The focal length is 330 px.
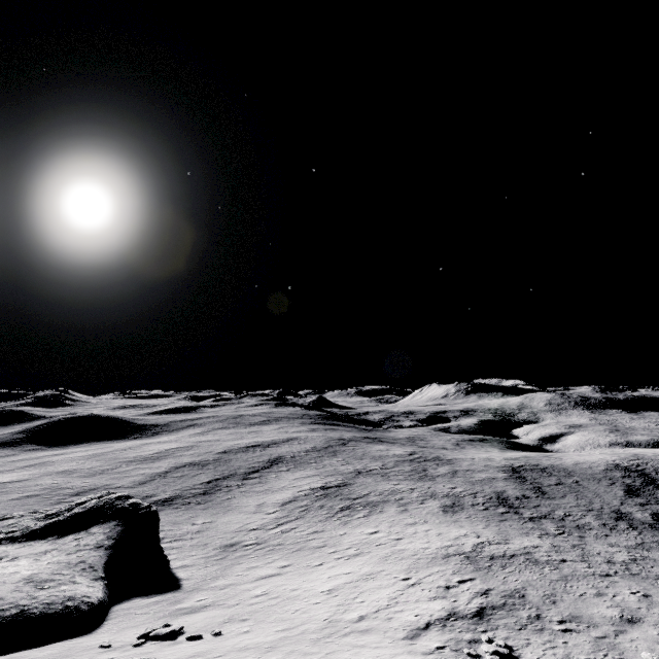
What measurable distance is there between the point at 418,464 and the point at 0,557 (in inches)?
2118

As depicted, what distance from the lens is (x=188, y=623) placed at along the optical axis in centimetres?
1730

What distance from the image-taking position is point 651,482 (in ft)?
158

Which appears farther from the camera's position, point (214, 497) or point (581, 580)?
point (214, 497)

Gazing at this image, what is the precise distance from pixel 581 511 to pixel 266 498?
38.9 meters

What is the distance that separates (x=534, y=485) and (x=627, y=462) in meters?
26.5

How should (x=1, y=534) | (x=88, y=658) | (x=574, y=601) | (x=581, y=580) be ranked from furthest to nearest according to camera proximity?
(x=1, y=534) → (x=581, y=580) → (x=574, y=601) → (x=88, y=658)

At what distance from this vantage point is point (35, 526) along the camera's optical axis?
3053cm

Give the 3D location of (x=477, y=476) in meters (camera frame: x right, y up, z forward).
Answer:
(23.11, -22.95, 51.53)

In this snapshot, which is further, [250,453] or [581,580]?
[250,453]

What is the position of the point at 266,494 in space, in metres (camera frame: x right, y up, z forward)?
(-9.29, -24.23, 48.31)

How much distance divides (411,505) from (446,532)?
10085 mm

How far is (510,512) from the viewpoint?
121ft

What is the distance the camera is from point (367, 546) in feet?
91.7

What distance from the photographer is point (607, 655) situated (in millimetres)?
13172

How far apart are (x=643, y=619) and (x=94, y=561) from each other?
33.4 metres

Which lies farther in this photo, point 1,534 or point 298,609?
point 1,534

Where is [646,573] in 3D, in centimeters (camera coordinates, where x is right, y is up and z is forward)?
(2182, -1678, 2270)

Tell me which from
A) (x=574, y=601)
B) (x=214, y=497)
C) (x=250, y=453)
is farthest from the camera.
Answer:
(x=250, y=453)

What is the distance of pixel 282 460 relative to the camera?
66938 millimetres

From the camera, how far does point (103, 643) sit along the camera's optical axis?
15.4 m

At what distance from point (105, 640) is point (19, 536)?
21.3m

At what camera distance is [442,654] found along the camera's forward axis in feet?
42.9
